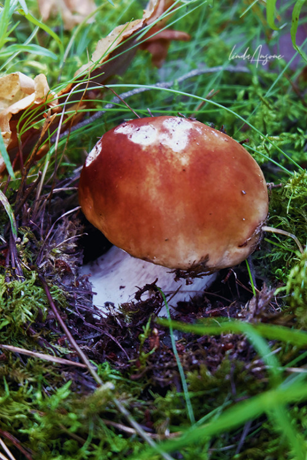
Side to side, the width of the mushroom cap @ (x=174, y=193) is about 82 mm.
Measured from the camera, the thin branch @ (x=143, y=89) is 293 mm away.
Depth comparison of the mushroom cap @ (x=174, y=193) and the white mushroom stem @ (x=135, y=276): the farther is the white mushroom stem.
